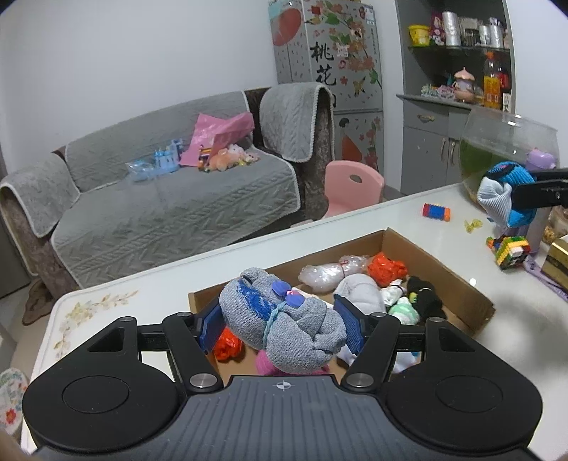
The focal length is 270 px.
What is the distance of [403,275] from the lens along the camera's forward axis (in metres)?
0.352

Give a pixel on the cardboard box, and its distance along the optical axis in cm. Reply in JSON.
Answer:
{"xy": [472, 294], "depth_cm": 26.8}

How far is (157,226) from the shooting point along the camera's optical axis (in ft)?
3.259

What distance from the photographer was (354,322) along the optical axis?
113 millimetres

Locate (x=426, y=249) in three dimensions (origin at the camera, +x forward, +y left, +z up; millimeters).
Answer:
(429, -258, -13)

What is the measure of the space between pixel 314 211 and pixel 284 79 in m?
0.887

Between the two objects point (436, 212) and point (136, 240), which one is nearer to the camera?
point (436, 212)

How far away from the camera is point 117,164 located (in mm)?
1252

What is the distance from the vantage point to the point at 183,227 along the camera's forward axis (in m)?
1.039

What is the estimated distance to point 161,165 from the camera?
1240mm

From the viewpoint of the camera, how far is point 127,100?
1.219m

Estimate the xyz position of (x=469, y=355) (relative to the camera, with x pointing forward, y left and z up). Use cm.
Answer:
(6.1, -5.7, -3.5)

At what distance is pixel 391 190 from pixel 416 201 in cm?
106.3

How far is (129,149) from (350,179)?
3.950 feet

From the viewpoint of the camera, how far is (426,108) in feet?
3.560

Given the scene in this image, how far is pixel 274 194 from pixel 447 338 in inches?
42.49

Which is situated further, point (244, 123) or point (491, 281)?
point (244, 123)

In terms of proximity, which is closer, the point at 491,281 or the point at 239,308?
the point at 239,308
